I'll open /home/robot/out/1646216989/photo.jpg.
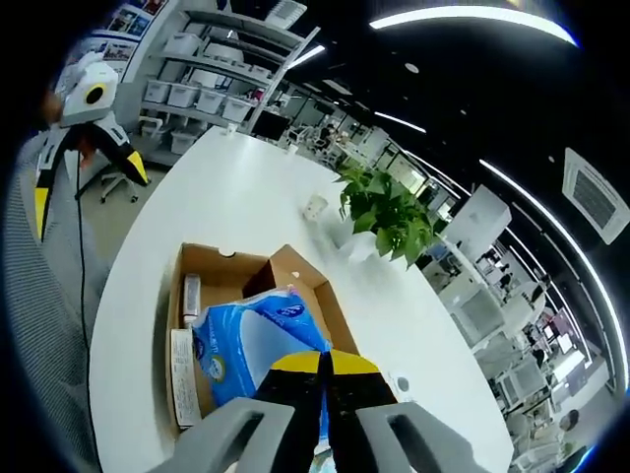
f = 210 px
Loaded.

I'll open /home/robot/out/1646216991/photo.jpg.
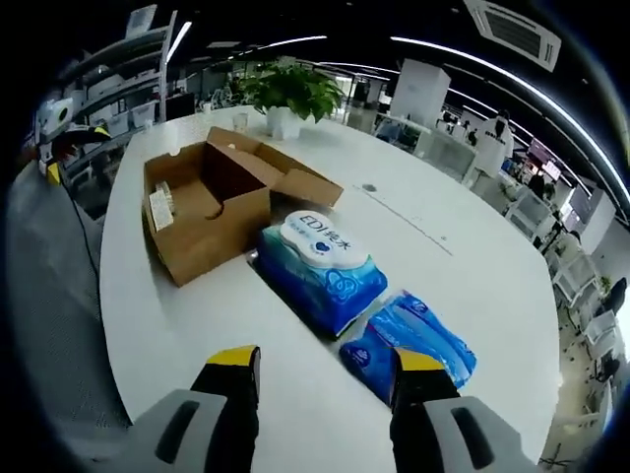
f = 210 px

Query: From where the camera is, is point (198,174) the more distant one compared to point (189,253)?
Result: Yes
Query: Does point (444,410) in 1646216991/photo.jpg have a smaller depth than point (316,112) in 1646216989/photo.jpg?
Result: Yes
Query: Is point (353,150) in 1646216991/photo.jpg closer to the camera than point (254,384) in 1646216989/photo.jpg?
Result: No
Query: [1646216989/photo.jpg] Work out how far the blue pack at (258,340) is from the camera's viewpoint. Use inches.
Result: 4.8in
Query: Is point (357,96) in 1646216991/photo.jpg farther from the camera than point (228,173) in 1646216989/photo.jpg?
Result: Yes
